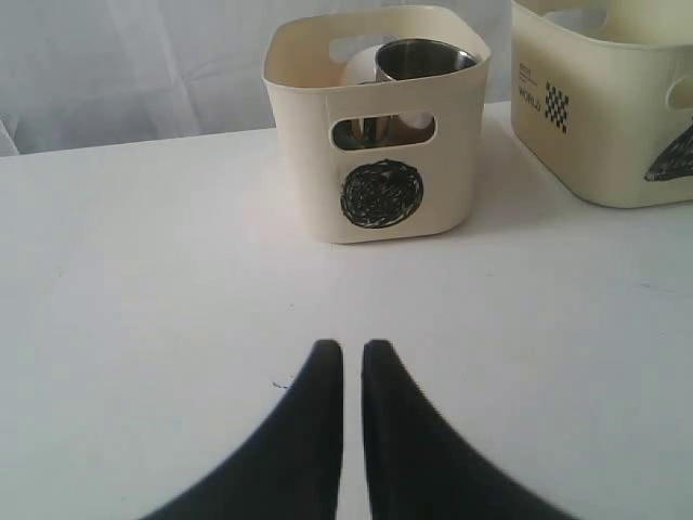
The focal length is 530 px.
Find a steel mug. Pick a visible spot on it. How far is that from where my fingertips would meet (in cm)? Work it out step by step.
Where the fingertips would meet: pixel (352, 378), depth ≈ 12.0 cm
Steel mug: pixel (417, 60), depth ≈ 49.2 cm
Ahead = object depth - fingertip depth = 49.2 - 12.0 = 37.2 cm
Right of the fingertips ≈ 6.5 cm
Down from the fingertips ≈ -19.4 cm
Total distance = sqrt(ahead^2 + right^2 + down^2) = sqrt(37.2^2 + 6.5^2 + (-19.4)^2) = 42.5 cm
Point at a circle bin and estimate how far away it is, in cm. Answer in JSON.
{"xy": [374, 130], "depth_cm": 43.7}
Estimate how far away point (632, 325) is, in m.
0.37
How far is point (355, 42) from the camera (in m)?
0.59
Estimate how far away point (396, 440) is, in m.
0.07
